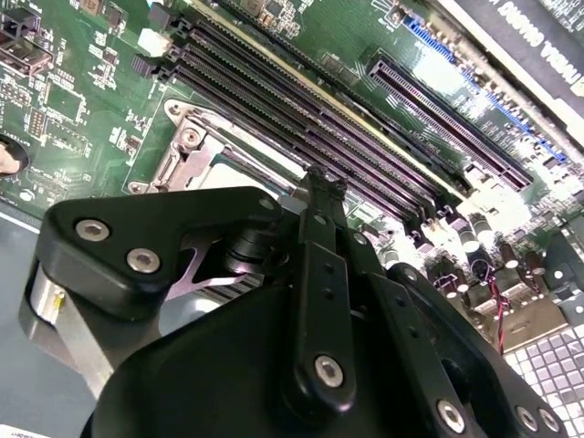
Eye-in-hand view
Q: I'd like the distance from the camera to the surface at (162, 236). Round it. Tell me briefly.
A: Roughly 8 centimetres from the viewpoint.
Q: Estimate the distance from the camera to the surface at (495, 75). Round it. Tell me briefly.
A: Roughly 7 centimetres.
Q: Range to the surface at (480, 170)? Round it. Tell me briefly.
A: 17 centimetres or so.
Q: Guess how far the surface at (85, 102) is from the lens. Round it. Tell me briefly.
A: Maybe 17 centimetres.
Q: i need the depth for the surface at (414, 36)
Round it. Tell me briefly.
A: It's roughly 13 centimetres from the lens.
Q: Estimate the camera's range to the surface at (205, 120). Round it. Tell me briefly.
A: About 16 centimetres.
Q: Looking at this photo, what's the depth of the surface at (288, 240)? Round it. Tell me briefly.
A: Its depth is about 11 centimetres.
